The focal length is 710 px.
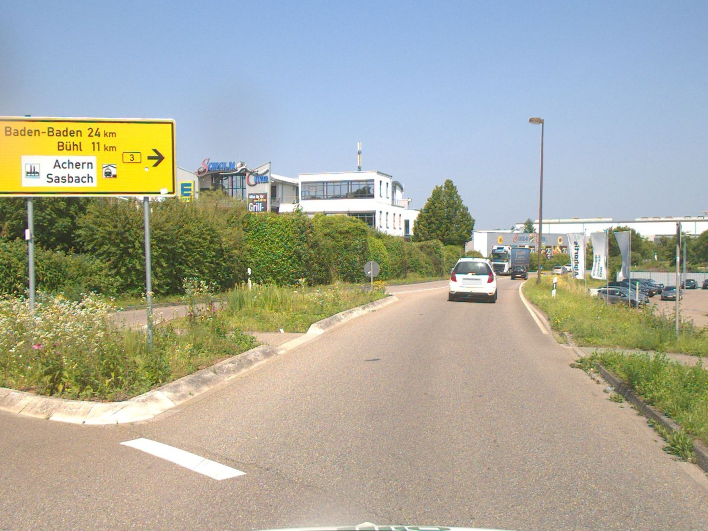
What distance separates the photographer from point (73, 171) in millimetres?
10550

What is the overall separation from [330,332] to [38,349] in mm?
5961

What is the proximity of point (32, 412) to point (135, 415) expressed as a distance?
1.17 m

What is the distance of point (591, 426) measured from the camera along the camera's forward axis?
6.74 meters

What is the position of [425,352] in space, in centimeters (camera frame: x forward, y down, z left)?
(1169, 135, -117)

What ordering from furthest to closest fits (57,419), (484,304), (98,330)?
(484,304) > (98,330) > (57,419)

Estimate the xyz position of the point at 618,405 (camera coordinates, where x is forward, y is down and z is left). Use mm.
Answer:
(7579, 1422, -2806)

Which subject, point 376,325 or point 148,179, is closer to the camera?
point 148,179

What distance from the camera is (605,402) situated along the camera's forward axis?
7.79 metres

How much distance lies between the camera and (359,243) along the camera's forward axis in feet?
140

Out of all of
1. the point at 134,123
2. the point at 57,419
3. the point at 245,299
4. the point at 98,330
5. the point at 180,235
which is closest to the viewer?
the point at 57,419

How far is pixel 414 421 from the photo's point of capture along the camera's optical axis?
273 inches

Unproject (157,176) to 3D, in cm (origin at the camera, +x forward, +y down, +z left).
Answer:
(1076, -127, 296)

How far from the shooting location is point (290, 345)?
41.1ft

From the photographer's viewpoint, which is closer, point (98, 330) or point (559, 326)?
point (98, 330)

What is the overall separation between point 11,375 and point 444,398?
5.17 metres

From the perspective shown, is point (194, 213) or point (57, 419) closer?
point (57, 419)

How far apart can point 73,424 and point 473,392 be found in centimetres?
434

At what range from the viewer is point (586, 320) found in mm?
15799

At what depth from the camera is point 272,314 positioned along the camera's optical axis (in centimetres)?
1622

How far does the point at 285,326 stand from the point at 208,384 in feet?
21.4

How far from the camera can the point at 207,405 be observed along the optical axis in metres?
7.70

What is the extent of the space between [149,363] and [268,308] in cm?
811
